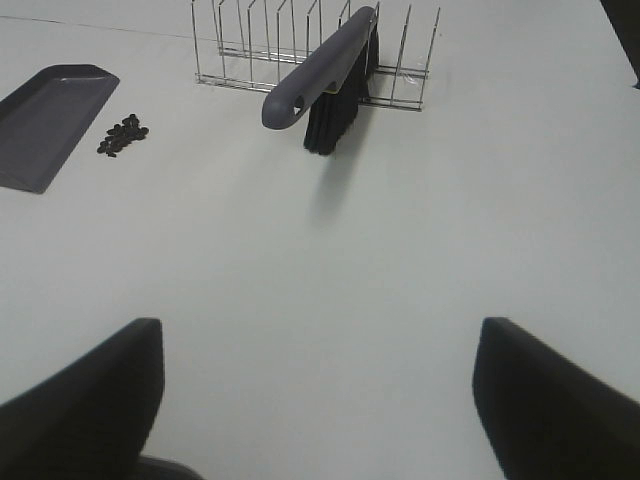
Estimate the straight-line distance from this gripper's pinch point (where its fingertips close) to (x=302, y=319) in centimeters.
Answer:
30.3

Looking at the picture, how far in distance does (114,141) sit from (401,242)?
1.133 ft

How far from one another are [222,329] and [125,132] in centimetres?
29.9

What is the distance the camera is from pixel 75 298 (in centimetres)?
42.8

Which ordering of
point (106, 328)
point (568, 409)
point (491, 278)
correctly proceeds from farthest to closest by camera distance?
1. point (491, 278)
2. point (106, 328)
3. point (568, 409)

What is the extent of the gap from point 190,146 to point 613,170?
1.554ft

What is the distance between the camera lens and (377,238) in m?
0.483

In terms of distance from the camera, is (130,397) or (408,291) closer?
(130,397)

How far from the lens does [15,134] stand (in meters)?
0.576

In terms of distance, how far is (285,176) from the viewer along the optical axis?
54.2cm

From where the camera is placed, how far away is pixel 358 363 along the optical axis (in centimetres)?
39.3

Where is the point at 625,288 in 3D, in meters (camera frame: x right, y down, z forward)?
(0.271, 0.058, 0.449)

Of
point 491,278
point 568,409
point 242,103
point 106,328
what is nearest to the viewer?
point 568,409

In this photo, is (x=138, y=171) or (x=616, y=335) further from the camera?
(x=138, y=171)

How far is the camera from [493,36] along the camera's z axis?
0.769 m

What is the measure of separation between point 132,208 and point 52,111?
20.8 cm

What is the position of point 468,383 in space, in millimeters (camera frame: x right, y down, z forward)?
(113, 123, 384)

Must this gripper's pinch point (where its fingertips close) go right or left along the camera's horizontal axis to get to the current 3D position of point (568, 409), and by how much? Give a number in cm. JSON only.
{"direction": "right", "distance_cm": 4.0}

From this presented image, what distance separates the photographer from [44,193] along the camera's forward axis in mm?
515

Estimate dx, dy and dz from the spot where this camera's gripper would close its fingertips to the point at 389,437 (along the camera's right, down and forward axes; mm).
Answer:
(49, 120, 235)

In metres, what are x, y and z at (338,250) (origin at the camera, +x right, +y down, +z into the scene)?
(0.017, 0.026, 0.471)

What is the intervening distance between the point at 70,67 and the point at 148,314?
423 millimetres

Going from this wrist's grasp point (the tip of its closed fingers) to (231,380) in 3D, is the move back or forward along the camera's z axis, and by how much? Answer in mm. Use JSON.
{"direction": "forward", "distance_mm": 260}

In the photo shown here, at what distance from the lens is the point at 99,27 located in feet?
2.495

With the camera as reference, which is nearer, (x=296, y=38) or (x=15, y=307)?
(x=15, y=307)

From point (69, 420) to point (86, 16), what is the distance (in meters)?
0.852

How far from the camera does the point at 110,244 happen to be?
1.540 feet
